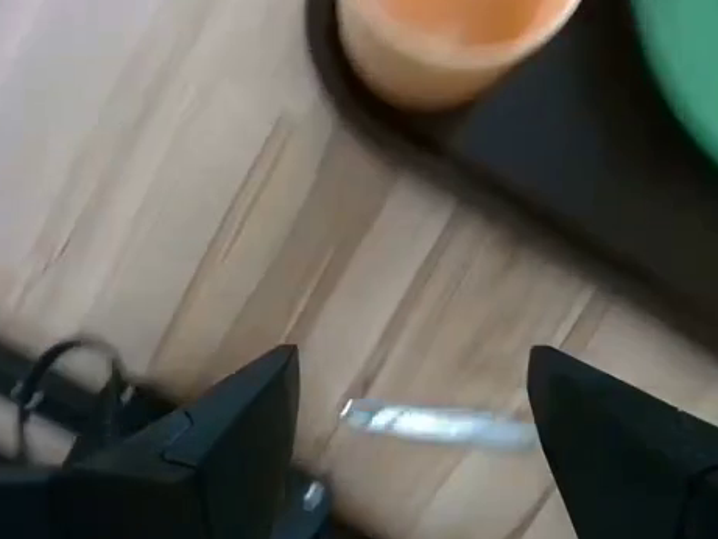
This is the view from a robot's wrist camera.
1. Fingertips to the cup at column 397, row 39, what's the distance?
The cup at column 397, row 39 is 11.3 cm away.
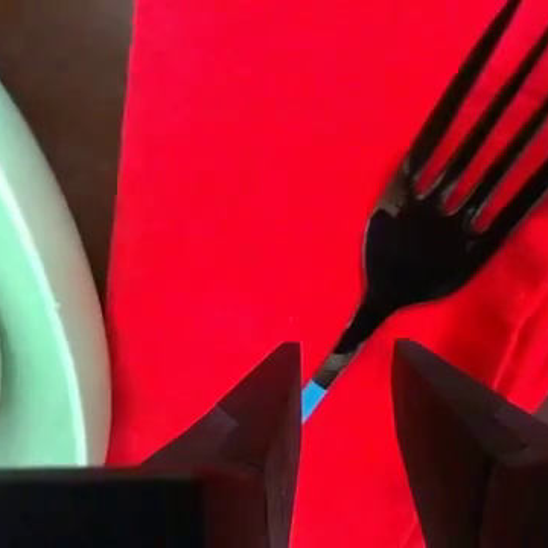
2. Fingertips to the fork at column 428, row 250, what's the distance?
The fork at column 428, row 250 is 3.0 cm away.
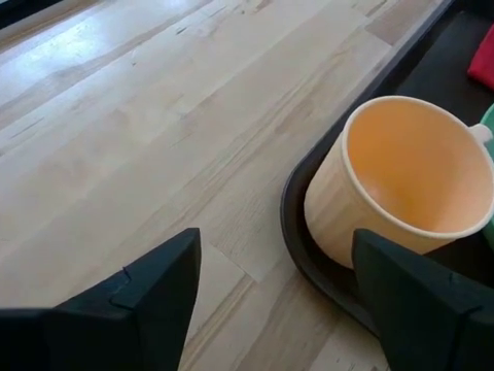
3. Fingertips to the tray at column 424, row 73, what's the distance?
The tray at column 424, row 73 is 31.7 cm away.
